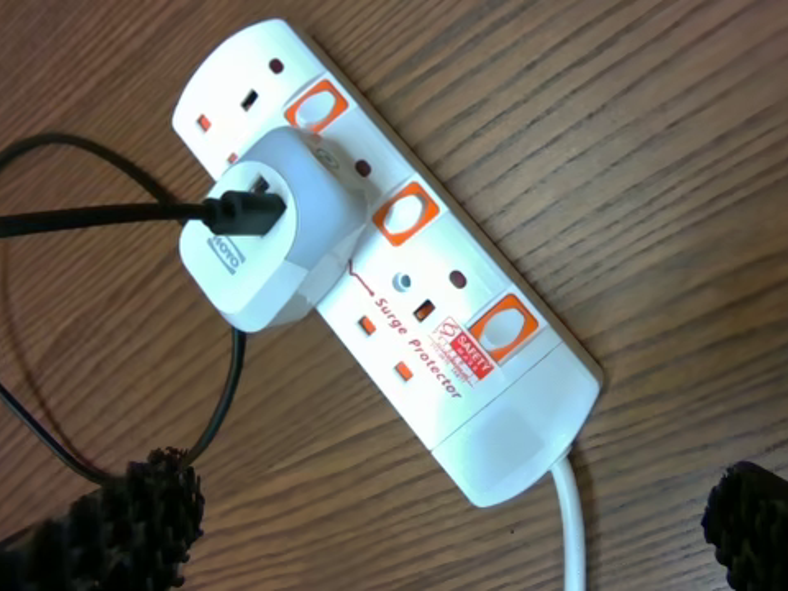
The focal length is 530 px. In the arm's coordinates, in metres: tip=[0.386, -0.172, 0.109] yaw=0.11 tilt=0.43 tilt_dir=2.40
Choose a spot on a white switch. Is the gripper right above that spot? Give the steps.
White switch: at (501, 330)
Going straight down, the gripper lands at: (546, 366)
Gap right in the picture ≈ -0.016 m
Gap up in the picture ≈ 0.012 m
Picture right, in the arm's axes = (cos(yaw), sin(yaw)) = (cos(0.11), sin(0.11)) = (0.994, 0.110)
Picture up, in the arm's axes = (-sin(yaw), cos(yaw)) = (-0.110, 0.994)
Move = gap right × picture right + gap up × picture up = -0.016 × (0.994, 0.110) + 0.012 × (-0.110, 0.994) = (-0.017, 0.010) m
New position = tip + move = (0.386, -0.172) + (-0.017, 0.010) = (0.369, -0.162) m
Length of the move = √((-0.017)² + 0.010²) = 0.01972 m
Lined up (within 0.02 m)? 0.01972 < 0.02, so yes
